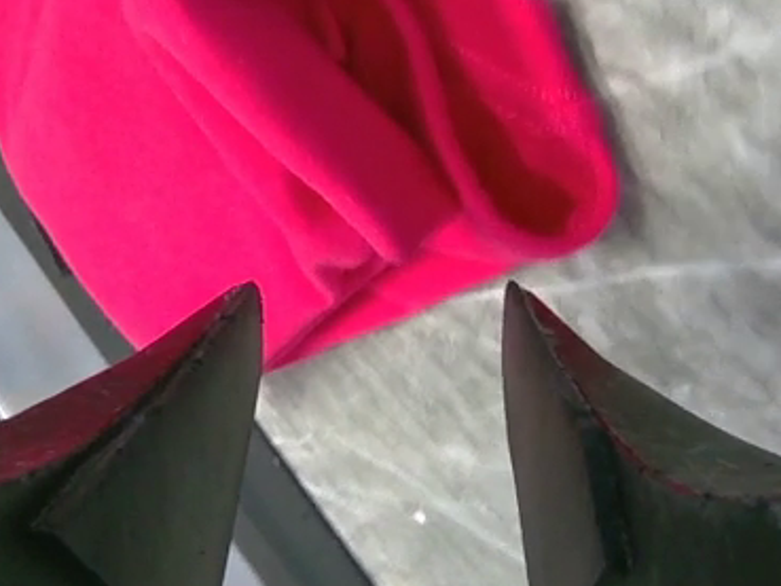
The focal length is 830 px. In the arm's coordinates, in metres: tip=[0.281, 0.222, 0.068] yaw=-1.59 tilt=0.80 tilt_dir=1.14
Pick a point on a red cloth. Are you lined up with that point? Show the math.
Red cloth: at (244, 75)
Where the gripper would land if lowered vertically: (495, 228)
Error right in the picture ≈ -0.037 m
Error up in the picture ≈ 0.032 m
Picture right, in the arm's axes = (cos(yaw), sin(yaw)) = (cos(-1.59), sin(-1.59)) = (-0.019, -1.000)
Picture up, in the arm's axes = (-sin(yaw), cos(yaw)) = (1.000, -0.019)
Move = error right × picture right + error up × picture up = -0.037 × (-0.019, -1.000) + 0.032 × (1.000, -0.019) = (0.033, 0.036) m
Goal = tip + move = (0.281, 0.222) + (0.033, 0.036) = (0.314, 0.258) m
Distance to move = √(0.033² + 0.036²) = 0.049 m
Lined up (within 0.02 m)? 0.049 ≥ 0.02, so no
